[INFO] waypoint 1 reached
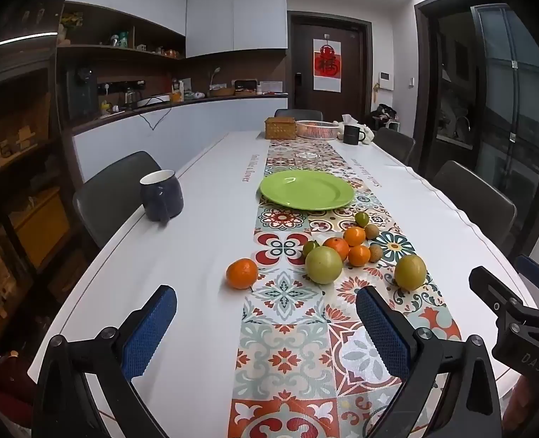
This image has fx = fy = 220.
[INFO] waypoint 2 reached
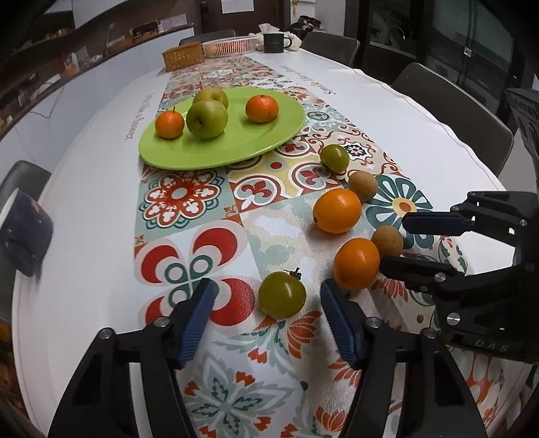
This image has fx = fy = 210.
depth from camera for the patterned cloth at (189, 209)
17.5 cm
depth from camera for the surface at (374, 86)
38.9 cm
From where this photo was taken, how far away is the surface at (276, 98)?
26.4 cm
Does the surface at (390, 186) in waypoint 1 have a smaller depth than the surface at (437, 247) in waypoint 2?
No
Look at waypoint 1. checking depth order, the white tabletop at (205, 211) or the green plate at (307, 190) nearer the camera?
The white tabletop
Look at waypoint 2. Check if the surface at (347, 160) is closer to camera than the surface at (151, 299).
No
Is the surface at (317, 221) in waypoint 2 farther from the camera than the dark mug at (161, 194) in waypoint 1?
No
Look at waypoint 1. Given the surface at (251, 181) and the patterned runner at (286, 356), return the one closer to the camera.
The patterned runner at (286, 356)
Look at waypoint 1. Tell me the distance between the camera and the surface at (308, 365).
18.1 cm
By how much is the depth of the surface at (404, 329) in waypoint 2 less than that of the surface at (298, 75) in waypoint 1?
200.9 cm
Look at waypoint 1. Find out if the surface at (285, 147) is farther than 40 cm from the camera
Yes
